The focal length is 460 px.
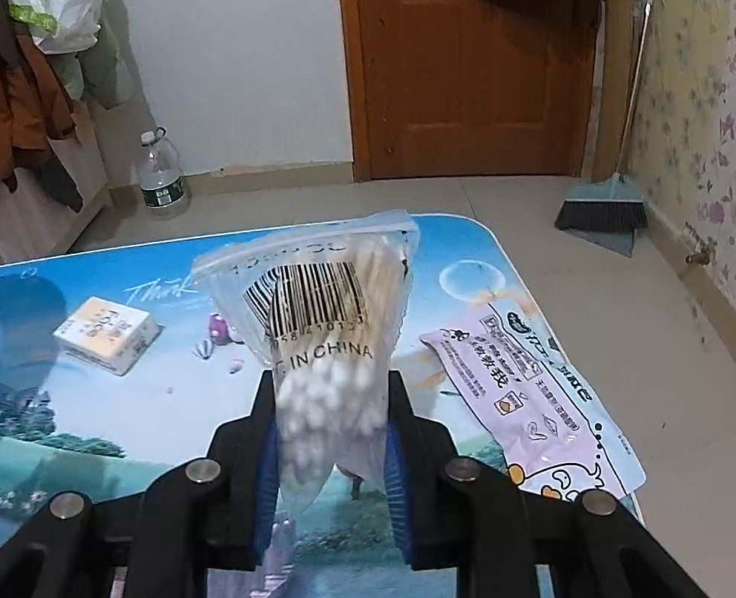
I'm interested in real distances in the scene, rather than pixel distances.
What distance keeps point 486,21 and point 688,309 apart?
3.634 feet

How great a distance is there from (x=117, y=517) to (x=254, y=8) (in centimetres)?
155.8

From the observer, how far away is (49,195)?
45.54 inches

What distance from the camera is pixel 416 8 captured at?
1248 mm

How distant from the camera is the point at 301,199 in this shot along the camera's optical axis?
159.3 cm

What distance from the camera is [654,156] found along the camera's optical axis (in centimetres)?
123.2

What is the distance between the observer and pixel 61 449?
21.7 cm

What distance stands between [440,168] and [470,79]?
36.3 centimetres

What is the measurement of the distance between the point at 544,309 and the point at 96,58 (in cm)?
146.7

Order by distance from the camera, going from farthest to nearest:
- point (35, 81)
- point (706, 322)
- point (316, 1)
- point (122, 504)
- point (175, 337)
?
1. point (316, 1)
2. point (706, 322)
3. point (35, 81)
4. point (175, 337)
5. point (122, 504)

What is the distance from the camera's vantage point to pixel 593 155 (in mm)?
1541

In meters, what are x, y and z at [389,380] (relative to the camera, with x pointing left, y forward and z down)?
(-0.006, 0.114, 0.021)

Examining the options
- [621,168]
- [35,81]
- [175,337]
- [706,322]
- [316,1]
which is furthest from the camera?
[621,168]

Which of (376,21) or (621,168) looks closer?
(376,21)

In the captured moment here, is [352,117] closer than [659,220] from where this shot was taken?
No

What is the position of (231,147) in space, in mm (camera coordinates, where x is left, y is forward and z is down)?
(505, 1563, -562)

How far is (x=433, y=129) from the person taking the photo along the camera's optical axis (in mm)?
1537

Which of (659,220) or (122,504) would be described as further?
(659,220)

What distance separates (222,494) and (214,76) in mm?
1611

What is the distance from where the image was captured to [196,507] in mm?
66

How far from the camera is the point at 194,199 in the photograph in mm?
1639

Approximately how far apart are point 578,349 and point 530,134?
0.916 meters

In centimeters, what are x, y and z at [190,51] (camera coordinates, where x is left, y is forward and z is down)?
(60.2, 130.3, -84.8)
